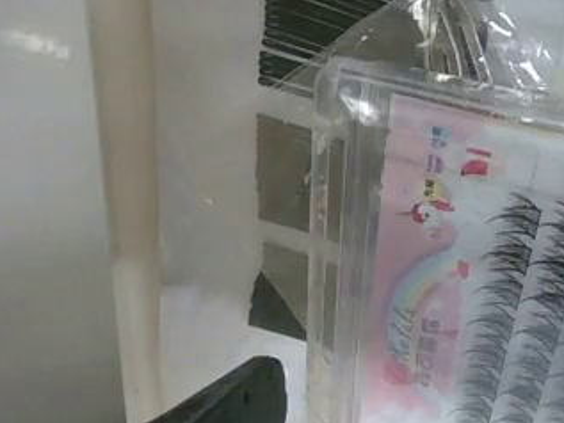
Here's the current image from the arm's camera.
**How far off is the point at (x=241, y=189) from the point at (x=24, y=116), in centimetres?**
8.3 centimetres

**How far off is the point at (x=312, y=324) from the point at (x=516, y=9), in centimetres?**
8.3 centimetres

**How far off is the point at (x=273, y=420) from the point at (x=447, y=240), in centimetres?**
4.8 centimetres

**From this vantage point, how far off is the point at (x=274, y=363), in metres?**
0.142 metres

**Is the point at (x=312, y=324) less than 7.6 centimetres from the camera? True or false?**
False

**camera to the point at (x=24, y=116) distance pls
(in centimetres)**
9.0 centimetres

